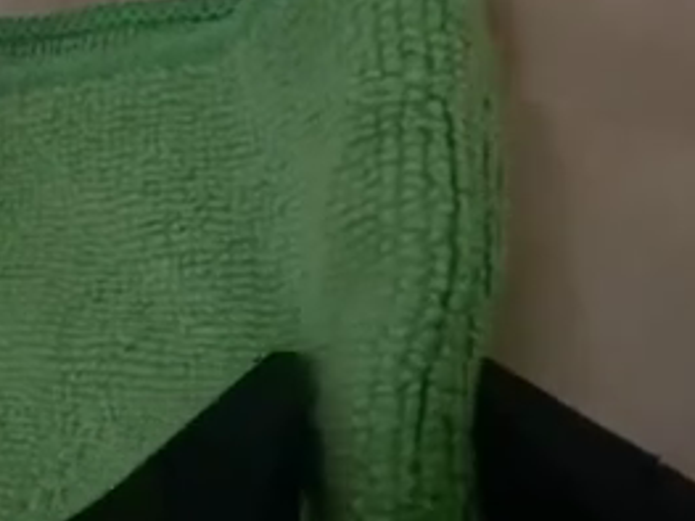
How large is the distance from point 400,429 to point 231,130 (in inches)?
2.10

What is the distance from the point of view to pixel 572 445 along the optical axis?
7.9 cm

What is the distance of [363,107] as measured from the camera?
10.0 centimetres

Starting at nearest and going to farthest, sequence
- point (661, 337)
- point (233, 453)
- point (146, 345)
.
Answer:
1. point (233, 453)
2. point (661, 337)
3. point (146, 345)

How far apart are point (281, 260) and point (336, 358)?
0.02 meters

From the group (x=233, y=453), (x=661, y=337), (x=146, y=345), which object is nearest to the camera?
(x=233, y=453)

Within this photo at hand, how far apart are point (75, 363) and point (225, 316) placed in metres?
0.03

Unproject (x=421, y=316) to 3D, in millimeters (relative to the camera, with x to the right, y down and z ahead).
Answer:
(8, 6, 91)

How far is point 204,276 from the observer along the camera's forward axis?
0.388 feet

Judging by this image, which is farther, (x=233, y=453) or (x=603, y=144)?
(x=603, y=144)

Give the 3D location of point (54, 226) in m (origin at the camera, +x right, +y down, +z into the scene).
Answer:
(-0.046, -0.005, 0.131)

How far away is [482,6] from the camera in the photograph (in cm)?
10.6

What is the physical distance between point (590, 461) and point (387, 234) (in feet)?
0.11

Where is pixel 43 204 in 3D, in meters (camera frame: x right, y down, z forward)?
(-0.048, -0.009, 0.133)

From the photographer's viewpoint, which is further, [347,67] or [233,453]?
[347,67]

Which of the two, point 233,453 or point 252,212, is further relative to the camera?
point 252,212

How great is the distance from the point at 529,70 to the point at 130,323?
6.5 cm

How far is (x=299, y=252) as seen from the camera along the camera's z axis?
0.355ft

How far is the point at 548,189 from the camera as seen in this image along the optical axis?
0.10 meters

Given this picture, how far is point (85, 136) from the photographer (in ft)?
0.43

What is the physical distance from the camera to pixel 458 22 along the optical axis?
4.02 inches

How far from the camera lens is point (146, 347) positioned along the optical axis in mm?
120
